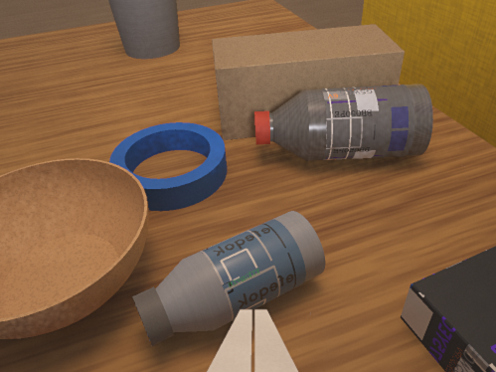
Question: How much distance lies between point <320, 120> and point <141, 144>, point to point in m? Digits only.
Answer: 0.169

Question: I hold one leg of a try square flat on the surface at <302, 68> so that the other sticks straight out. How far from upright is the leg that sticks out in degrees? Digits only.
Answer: 90

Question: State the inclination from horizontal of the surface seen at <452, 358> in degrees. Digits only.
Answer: 90

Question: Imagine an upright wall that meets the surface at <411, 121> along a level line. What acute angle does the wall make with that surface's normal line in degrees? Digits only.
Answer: 60

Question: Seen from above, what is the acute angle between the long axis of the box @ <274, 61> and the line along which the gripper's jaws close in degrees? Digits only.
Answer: 7

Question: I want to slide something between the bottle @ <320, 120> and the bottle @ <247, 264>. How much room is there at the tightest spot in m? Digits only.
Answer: 0.086

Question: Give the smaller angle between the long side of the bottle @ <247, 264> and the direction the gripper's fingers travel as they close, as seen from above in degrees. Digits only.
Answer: 31

